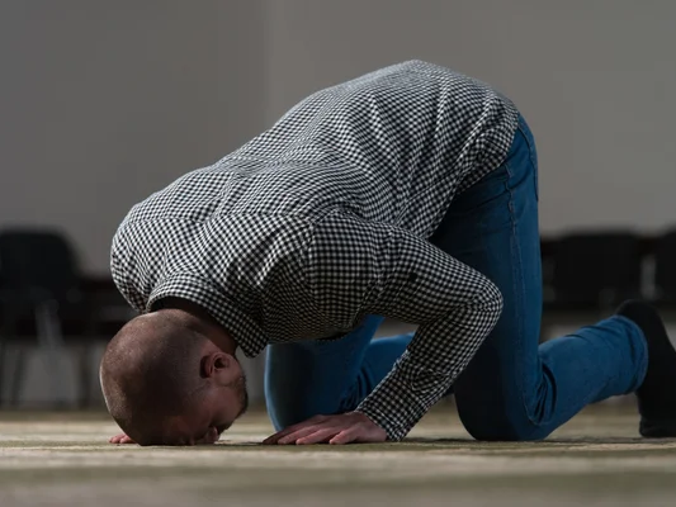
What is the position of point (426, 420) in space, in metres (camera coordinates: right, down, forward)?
(0.28, 0.52, 5.92)

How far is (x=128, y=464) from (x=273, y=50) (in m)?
9.56

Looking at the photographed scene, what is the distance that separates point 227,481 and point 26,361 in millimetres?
8910

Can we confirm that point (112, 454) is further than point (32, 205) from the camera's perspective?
No

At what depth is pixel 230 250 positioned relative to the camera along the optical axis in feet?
8.77

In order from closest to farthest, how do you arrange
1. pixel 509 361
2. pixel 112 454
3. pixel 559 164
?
1. pixel 112 454
2. pixel 509 361
3. pixel 559 164

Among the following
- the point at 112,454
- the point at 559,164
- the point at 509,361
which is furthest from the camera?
the point at 559,164

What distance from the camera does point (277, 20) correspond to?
1169cm

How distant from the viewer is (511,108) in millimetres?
3416

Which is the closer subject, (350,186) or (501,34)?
(350,186)

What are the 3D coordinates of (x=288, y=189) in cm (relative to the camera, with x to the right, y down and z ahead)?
(-7, -9, 272)

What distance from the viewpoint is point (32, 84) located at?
36.3 feet

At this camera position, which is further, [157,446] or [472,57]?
[472,57]

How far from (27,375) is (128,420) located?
26.5 feet

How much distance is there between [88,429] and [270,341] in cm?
195

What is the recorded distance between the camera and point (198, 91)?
38.3ft

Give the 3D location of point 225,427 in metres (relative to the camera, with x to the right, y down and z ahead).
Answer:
(-0.17, 0.26, 2.85)

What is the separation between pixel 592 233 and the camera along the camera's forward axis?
9490mm

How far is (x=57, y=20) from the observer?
1117cm

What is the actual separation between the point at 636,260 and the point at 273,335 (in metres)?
6.65

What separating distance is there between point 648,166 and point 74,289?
321 centimetres

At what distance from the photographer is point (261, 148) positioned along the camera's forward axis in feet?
10.4

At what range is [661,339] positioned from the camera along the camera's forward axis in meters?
3.73
